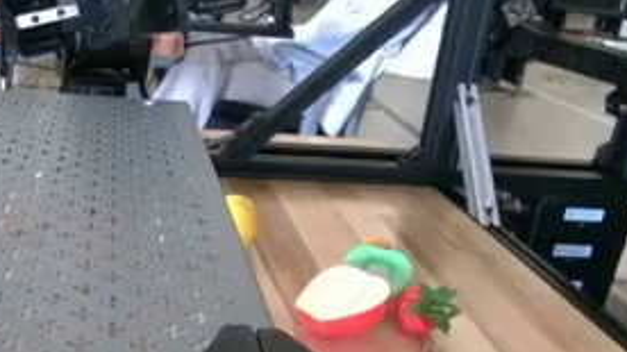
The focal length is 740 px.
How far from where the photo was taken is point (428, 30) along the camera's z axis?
0.88 metres

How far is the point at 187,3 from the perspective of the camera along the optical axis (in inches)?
22.82

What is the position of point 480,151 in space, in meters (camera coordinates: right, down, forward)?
(0.172, -0.024, 0.829)

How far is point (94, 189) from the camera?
0.30 m

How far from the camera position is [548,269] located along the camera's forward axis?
0.69 m

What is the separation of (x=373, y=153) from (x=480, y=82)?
0.15m

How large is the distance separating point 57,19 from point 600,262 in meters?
0.72

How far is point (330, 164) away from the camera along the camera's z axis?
33.64 inches

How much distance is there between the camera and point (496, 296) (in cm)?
61.6

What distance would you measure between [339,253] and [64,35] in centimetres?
29.3

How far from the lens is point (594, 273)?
975 millimetres

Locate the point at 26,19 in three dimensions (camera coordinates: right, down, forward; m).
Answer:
(-0.218, -0.119, 0.542)

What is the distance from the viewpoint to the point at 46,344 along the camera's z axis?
18.9cm

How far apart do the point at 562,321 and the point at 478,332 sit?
81 mm

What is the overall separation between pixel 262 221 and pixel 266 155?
0.509ft

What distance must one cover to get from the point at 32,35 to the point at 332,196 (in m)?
0.37

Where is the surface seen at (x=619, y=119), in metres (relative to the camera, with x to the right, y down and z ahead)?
(0.362, -0.065, 0.972)

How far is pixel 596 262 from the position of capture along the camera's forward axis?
38.14 inches
